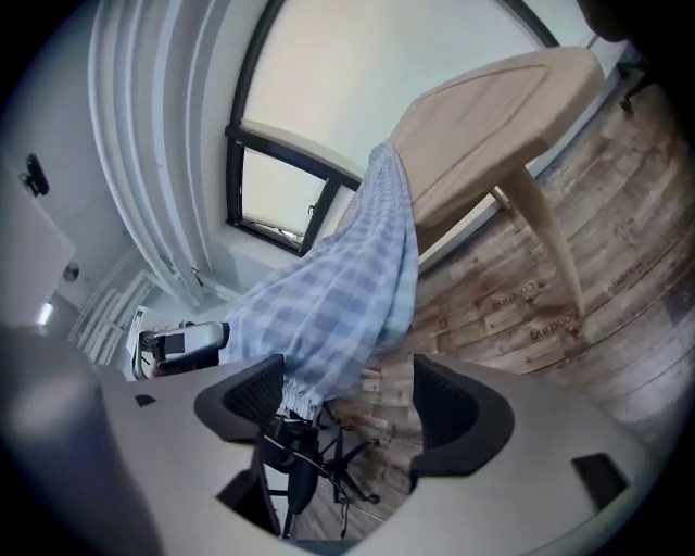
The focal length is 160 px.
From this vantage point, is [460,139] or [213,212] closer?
[460,139]

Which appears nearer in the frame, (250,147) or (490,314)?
(490,314)

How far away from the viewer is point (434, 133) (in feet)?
0.625

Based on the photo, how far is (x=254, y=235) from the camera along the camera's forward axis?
5.163 feet

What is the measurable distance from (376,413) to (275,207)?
1.945m

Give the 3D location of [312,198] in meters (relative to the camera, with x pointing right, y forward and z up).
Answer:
(-0.277, 1.372, 0.690)

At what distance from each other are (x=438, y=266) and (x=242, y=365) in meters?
1.212

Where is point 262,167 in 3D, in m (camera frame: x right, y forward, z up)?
(-0.671, 1.140, 0.895)

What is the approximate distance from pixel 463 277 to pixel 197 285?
2.584 m

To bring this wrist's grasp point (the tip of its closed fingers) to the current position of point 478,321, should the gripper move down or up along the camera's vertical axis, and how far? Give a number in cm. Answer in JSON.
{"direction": "down", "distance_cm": 17.0}

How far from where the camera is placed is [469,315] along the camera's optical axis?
0.704 metres

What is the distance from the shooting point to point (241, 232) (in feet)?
5.010

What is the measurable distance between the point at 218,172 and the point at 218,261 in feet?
3.274

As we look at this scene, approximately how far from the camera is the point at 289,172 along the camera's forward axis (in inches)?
46.35

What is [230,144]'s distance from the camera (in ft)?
2.985

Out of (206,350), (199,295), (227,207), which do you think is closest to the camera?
(206,350)

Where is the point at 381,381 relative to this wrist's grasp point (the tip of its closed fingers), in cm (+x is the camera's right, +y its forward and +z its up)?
(29.2, 97.7, -73.6)

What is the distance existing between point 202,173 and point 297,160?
0.696 m

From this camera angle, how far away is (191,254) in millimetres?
1404

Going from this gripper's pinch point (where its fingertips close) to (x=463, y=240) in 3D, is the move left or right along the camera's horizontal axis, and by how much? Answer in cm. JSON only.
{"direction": "right", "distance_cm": 75.1}

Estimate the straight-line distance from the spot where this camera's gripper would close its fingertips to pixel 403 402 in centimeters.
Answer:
108.6

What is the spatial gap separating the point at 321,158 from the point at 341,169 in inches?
6.56

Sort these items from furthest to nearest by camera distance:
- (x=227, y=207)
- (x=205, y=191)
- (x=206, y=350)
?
(x=227, y=207), (x=205, y=191), (x=206, y=350)

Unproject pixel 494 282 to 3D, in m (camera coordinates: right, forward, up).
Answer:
(0.735, 0.634, -0.035)

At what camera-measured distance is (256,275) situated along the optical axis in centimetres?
166.9

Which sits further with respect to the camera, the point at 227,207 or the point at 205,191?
the point at 227,207

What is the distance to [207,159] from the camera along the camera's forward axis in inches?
31.87
